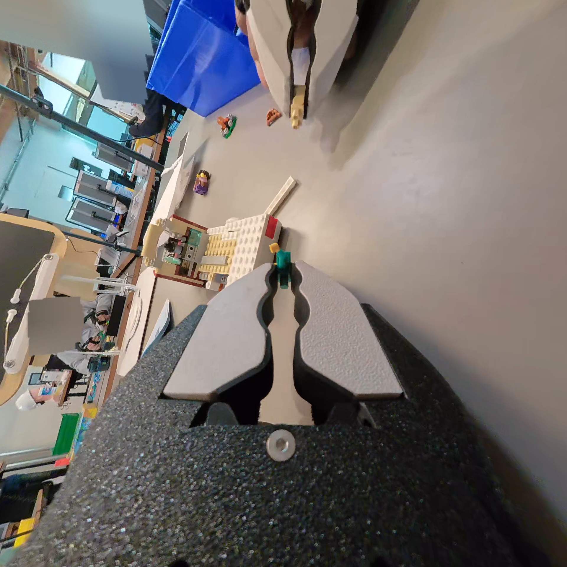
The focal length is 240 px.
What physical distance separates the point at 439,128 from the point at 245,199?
0.184 metres

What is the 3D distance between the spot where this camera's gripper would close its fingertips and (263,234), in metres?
0.044

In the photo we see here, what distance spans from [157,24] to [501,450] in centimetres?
208.2

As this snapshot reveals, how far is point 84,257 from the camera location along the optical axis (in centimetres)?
170.4

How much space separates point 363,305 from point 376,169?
0.297ft

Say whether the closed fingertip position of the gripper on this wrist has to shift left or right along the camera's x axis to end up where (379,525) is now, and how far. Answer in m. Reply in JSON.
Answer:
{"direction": "right", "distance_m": 0.017}

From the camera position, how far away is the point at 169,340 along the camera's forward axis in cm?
7.9

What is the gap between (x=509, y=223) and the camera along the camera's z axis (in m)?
0.089

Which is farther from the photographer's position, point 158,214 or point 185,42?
point 158,214

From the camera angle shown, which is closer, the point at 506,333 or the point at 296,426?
the point at 296,426

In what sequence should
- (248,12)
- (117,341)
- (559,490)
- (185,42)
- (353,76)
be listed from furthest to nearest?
(117,341)
(185,42)
(353,76)
(248,12)
(559,490)

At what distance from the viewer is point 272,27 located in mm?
140

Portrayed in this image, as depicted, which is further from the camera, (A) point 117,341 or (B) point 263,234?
(A) point 117,341

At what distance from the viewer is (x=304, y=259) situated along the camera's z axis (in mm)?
168

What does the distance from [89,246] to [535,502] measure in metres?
2.280

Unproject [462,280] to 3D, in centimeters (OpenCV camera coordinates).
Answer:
(7.2, -0.1, 9.6)

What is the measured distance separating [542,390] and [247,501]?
0.303 feet

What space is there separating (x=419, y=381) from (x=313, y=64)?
18.1 cm

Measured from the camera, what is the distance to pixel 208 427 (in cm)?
5.3

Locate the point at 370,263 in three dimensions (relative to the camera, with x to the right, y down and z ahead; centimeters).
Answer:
(4.7, -1.1, 12.8)

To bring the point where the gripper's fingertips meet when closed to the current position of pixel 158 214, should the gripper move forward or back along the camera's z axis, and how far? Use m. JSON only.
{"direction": "forward", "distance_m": 0.293}

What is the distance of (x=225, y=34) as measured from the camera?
235 mm

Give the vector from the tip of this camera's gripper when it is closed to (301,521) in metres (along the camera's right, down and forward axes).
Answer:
(0.004, 0.050, -0.104)

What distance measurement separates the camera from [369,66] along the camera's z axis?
16.4 centimetres

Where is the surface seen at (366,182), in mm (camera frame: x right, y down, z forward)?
(50, -61, 143)

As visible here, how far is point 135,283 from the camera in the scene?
1.520m

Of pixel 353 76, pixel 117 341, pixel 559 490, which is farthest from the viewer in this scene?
pixel 117 341
